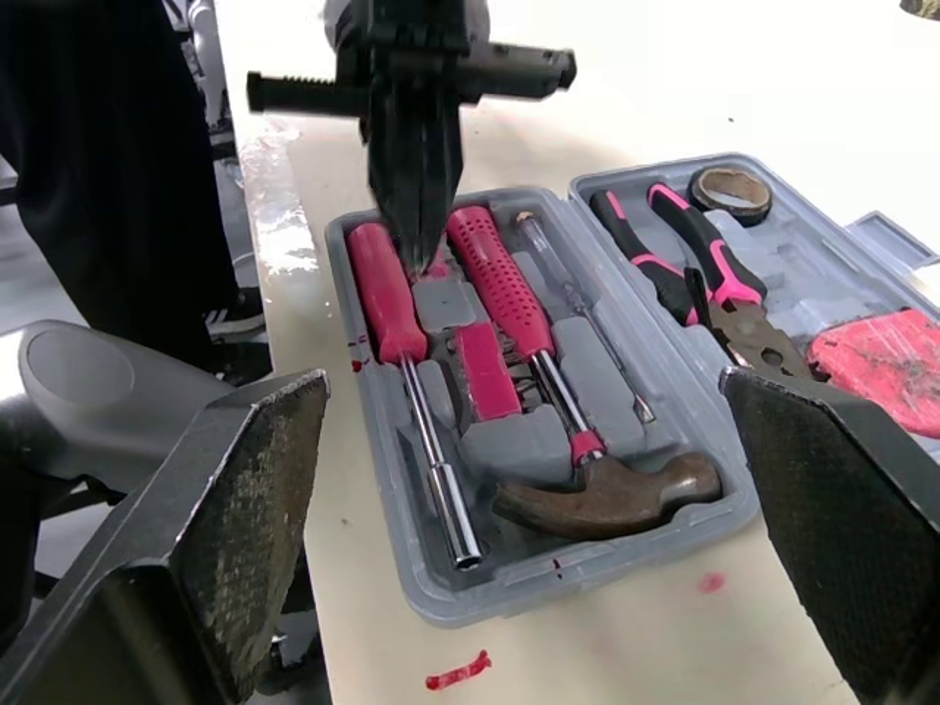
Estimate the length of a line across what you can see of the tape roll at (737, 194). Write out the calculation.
Actual size ~ 4.3 cm
Edges: (693, 177), (770, 207)
Size in pixels = sqrt((770 - 693)**2 + (207 - 177)**2) = 83 px
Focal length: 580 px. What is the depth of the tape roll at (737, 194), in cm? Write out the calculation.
Depth = focal length * actual size / size in pixels = 580 * 4.3 / 83 = 30.0 cm
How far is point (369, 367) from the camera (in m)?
0.22
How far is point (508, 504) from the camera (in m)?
0.19
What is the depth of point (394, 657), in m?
0.17
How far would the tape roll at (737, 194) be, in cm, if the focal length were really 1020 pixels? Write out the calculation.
Depth = focal length * actual size / size in pixels = 1020 * 4.3 / 83 = 52.8 cm
